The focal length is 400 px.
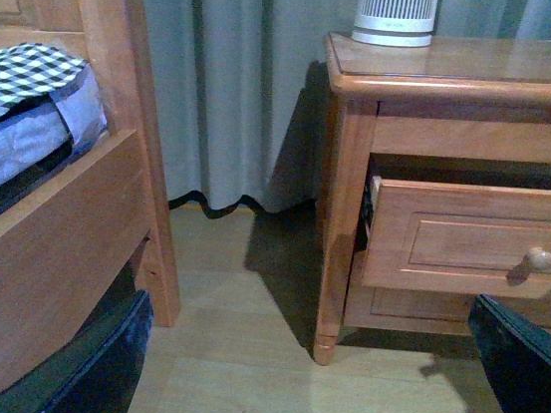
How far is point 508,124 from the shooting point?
437 mm

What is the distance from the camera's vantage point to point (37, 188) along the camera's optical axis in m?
0.381

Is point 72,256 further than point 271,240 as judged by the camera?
No

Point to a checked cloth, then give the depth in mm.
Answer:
(10,69), 377 mm

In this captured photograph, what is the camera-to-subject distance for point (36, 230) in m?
0.345

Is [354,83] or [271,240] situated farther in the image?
[271,240]

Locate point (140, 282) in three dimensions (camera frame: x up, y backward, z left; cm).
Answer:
(-12.2, -63.0, 21.5)

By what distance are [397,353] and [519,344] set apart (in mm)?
680

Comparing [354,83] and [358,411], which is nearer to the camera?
[354,83]

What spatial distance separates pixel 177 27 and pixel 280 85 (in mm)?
251

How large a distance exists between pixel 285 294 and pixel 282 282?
4.1 centimetres

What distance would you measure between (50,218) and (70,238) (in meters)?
0.040

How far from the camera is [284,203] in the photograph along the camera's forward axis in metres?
1.041

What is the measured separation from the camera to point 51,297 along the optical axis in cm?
36.9

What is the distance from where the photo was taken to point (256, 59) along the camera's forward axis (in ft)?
2.929

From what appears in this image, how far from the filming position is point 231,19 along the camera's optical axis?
32.92 inches

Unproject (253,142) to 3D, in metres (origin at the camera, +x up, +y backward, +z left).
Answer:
(0.157, -0.986, 0.054)

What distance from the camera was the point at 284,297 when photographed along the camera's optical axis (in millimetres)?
821
